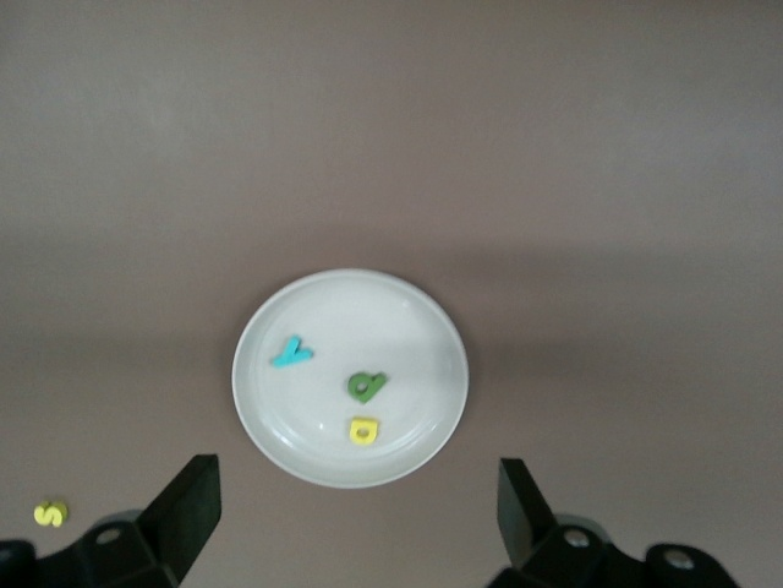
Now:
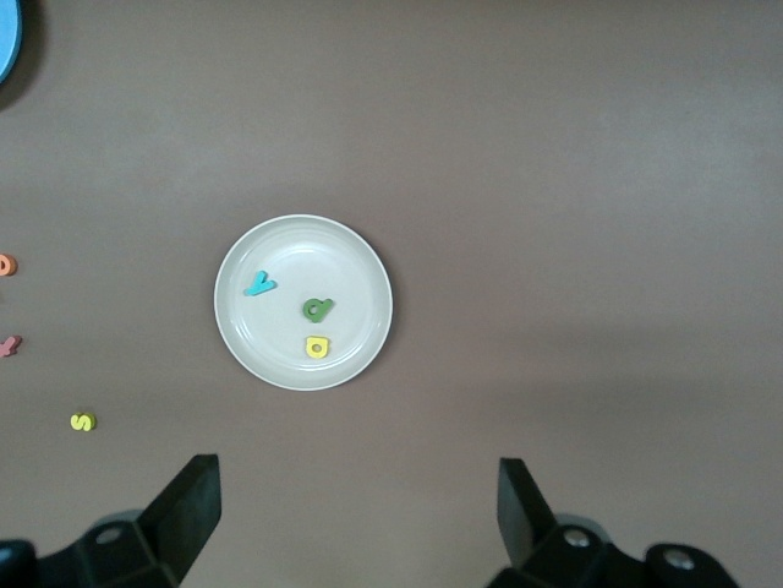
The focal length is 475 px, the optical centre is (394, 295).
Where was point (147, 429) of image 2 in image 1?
hidden
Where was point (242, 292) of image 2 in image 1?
[268, 363]
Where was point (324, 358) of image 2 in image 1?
[373, 446]
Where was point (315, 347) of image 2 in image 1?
[360, 432]
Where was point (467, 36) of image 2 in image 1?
[588, 31]
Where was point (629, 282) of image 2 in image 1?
[751, 355]
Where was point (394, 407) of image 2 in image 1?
[454, 497]
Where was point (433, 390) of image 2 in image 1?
hidden
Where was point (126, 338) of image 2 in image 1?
[110, 416]
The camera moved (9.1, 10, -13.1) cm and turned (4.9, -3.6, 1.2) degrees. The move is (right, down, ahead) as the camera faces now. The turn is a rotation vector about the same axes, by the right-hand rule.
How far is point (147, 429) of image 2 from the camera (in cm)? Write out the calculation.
In image 1: hidden, so can't triangulate
Depth ≈ 57.6 cm
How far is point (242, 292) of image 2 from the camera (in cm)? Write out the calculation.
In image 1: (268, 363)
Lens distortion: small
With the camera's turn undone = (268, 363) rotated by (-4.9, 3.6, -1.2) degrees = (300, 406)
Shift in y = 406 − 292 = 114 px
Pixels from centre = 406 − 295 = 111 px
Depth = (focal length × move down − pixels from centre × move ahead) / shift = (475 × 10 − 111 × (-13.1)) / 114 = (4750 − (-1454.1)) / 114 = 6204.1 / 114 = 54.4 cm
